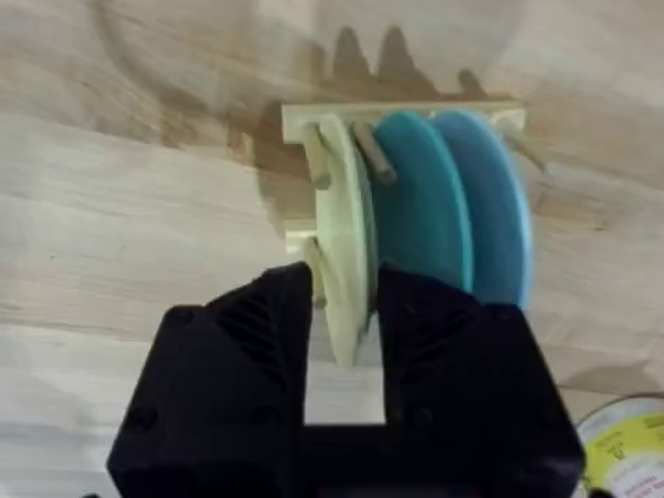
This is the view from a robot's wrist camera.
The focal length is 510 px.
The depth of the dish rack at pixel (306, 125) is 248 millimeters.
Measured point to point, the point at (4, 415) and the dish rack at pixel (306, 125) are 294 millimeters apart.
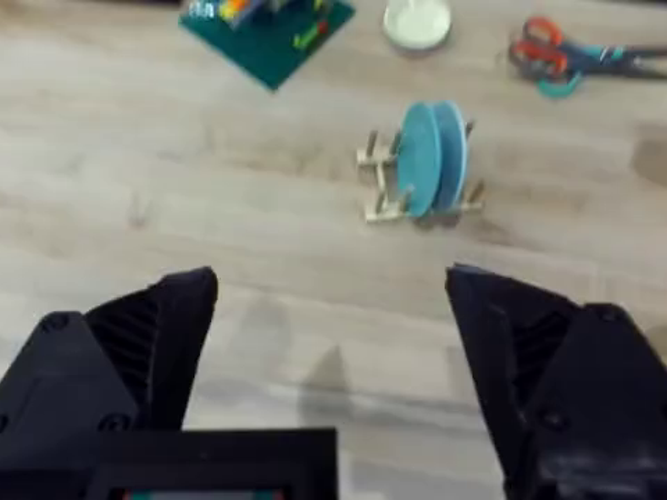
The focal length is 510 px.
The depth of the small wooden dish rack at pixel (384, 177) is 559 millimeters.
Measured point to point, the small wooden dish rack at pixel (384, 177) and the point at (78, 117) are 361 millimeters apart.
